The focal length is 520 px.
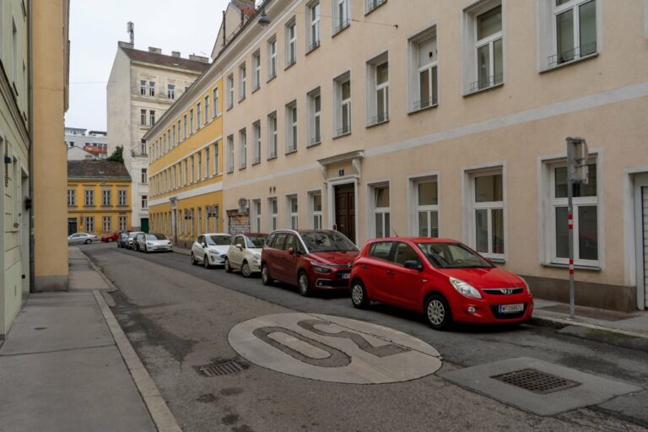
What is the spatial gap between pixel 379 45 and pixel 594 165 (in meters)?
8.69

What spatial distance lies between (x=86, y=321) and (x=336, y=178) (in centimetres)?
1128

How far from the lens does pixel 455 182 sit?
1334cm

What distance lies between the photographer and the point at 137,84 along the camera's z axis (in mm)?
67125

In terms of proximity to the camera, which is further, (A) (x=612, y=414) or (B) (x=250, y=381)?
(B) (x=250, y=381)

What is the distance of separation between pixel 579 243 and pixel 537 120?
276 centimetres

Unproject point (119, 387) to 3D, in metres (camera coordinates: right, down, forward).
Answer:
(-2.18, 1.83, 5.51)

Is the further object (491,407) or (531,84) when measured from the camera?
(531,84)

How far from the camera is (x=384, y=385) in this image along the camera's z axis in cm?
562

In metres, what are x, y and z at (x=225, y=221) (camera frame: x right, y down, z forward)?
(-6.16, 0.34, 32.47)

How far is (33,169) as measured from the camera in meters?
13.9

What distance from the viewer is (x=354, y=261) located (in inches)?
431

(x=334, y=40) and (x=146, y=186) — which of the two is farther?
(x=146, y=186)

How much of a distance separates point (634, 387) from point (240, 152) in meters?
26.1

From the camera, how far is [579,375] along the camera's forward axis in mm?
5875

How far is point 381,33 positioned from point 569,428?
14.4m

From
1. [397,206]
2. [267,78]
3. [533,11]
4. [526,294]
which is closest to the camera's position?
[526,294]

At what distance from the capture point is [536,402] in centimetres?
501

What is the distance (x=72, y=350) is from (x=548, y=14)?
11111 millimetres

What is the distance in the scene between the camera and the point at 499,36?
12.5 meters

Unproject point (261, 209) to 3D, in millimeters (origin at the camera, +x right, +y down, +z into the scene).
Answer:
(-3143, -321, 26266)

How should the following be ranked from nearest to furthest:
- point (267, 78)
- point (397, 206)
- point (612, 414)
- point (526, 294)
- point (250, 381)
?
1. point (612, 414)
2. point (250, 381)
3. point (526, 294)
4. point (397, 206)
5. point (267, 78)

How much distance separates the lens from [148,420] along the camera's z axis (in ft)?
15.1
